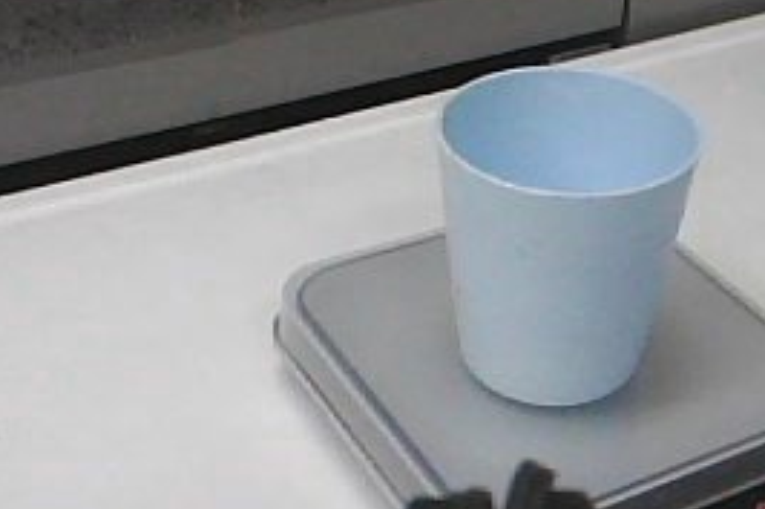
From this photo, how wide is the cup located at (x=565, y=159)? 64 millimetres
